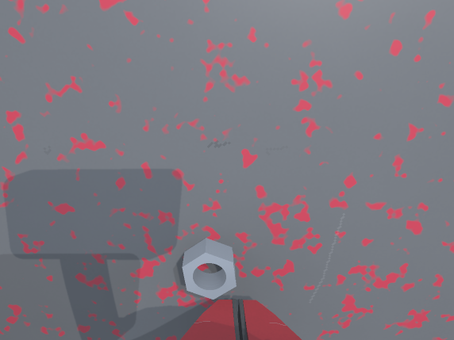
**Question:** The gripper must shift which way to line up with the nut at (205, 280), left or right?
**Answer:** Left.

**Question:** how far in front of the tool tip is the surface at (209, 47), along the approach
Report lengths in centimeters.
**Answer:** Approx. 0.6 cm.

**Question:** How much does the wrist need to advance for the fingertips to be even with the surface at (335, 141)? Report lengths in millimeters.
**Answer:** Approx. 5 mm.

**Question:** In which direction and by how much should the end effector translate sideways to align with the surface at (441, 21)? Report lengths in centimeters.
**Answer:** Right by 4.7 cm.

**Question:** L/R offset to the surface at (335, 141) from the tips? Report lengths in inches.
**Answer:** Right by 1.0 in.

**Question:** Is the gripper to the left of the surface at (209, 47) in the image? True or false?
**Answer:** False.

